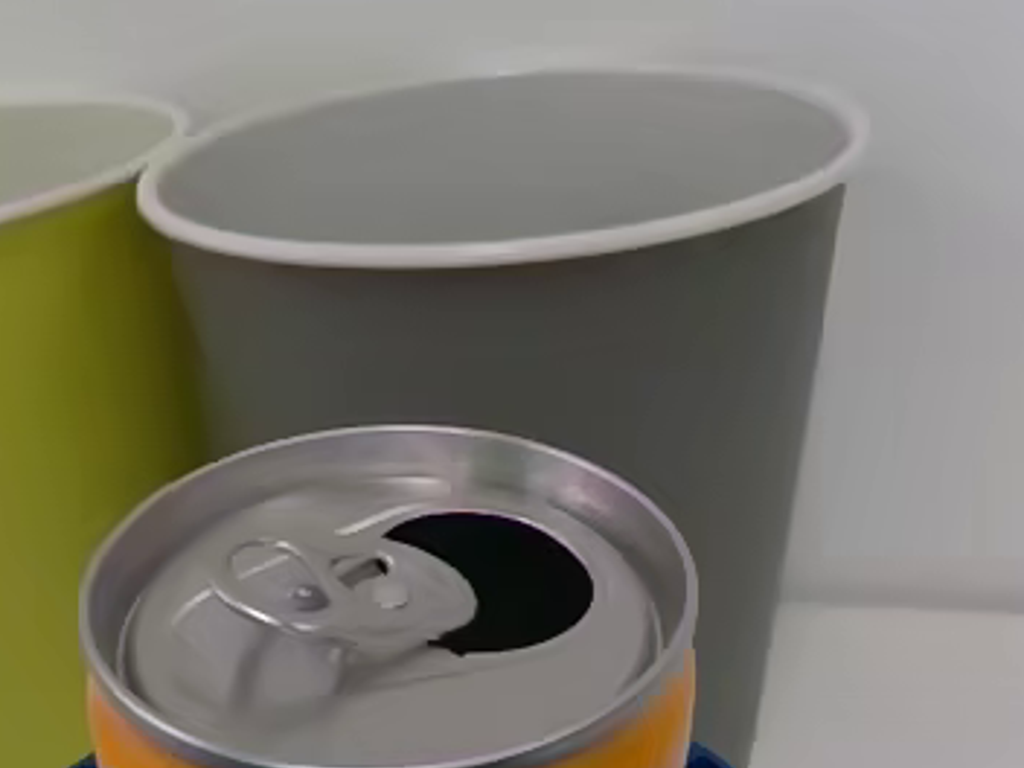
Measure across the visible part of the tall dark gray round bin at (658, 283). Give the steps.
Real size ≈ 17.5 cm
Edge pixels: (193, 318), (805, 432)
Apparent size = √((805 − 193)² + (432 − 318)²) = 623 px
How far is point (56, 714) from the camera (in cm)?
40.0
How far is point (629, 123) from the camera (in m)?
0.408
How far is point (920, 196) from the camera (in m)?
0.413
